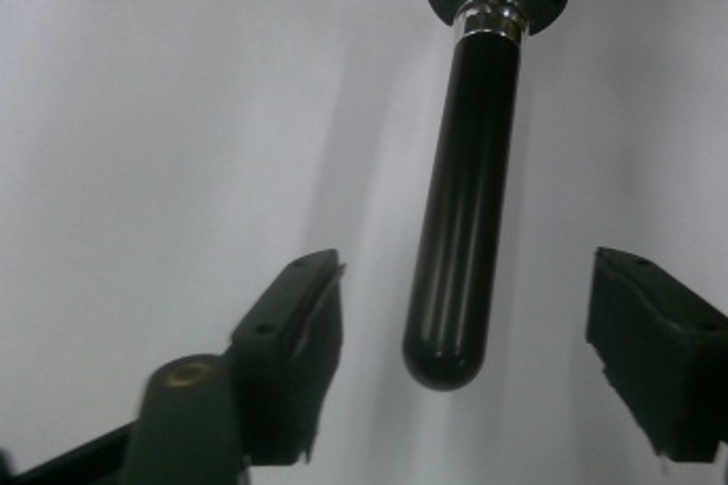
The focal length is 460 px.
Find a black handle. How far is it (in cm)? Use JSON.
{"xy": [446, 340], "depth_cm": 8.4}
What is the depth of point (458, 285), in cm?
8.7
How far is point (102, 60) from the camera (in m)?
0.176
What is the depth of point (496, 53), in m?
0.104
